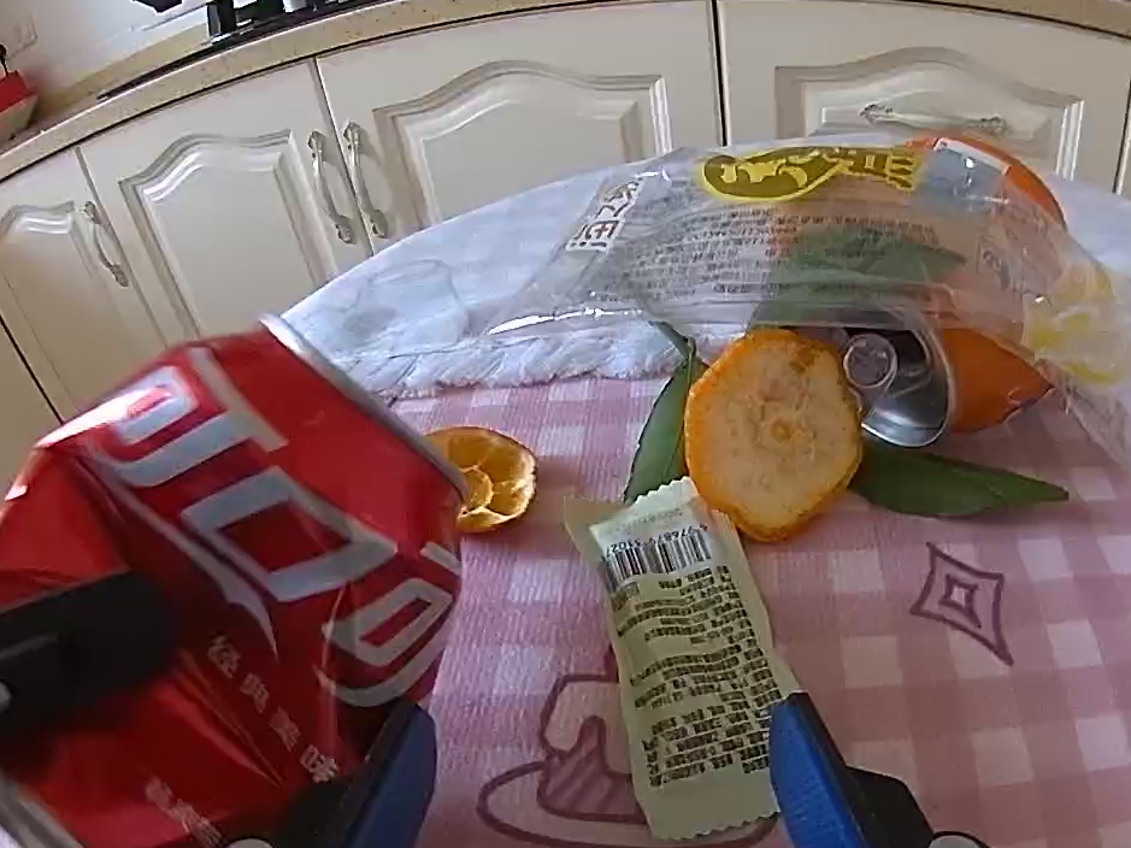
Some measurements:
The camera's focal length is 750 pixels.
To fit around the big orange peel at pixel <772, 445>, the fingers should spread 4.4cm.
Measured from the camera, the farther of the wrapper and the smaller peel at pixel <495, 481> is the smaller peel.
